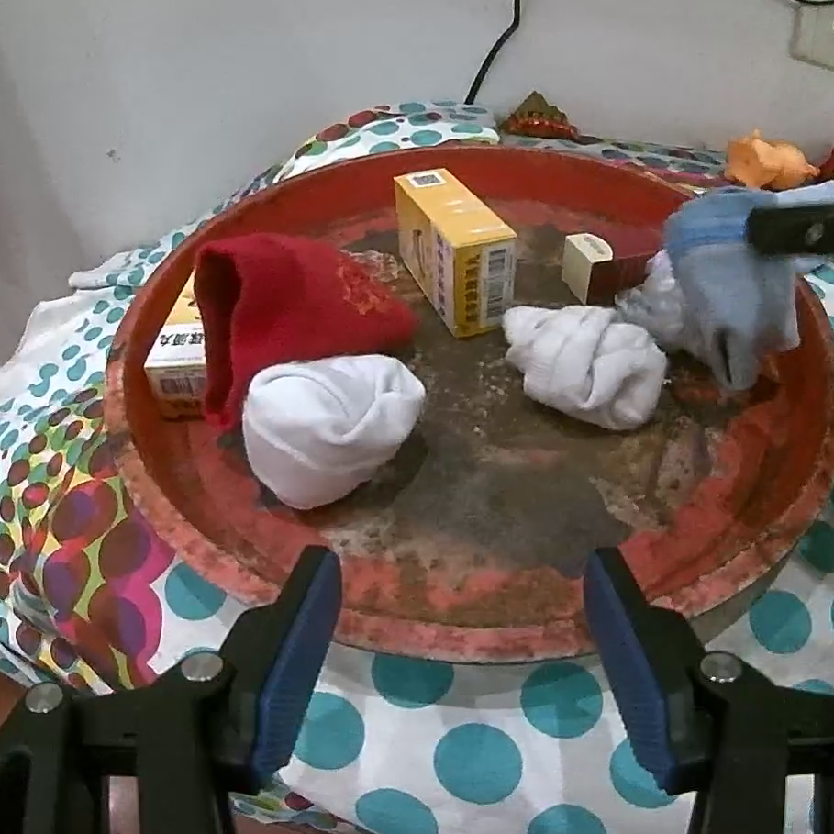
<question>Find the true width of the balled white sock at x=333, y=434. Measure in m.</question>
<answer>0.058</answer>
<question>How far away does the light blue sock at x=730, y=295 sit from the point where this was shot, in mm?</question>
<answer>193</answer>
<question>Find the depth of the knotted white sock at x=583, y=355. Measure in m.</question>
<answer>0.212</answer>
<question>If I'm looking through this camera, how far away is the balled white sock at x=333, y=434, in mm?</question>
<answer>167</answer>
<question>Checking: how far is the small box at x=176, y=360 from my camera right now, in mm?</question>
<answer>210</answer>
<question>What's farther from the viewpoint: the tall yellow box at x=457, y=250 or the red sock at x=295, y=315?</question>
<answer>tall yellow box</answer>
